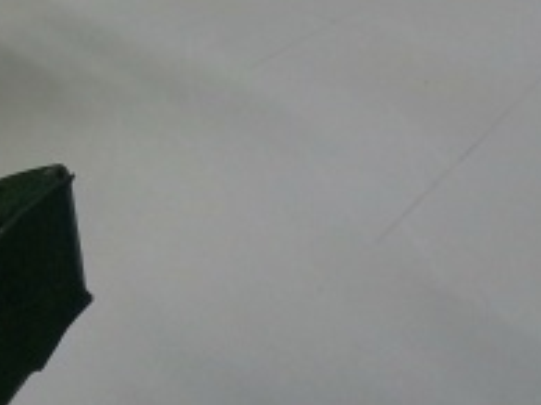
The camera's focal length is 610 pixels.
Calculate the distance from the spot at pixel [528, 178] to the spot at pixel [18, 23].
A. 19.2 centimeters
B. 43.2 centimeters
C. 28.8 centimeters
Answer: C. 28.8 centimeters
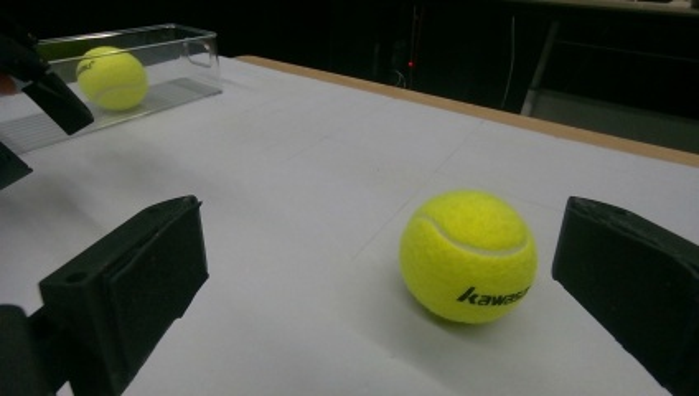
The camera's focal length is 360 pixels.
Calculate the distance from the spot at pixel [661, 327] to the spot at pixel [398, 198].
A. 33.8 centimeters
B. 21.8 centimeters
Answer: B. 21.8 centimeters
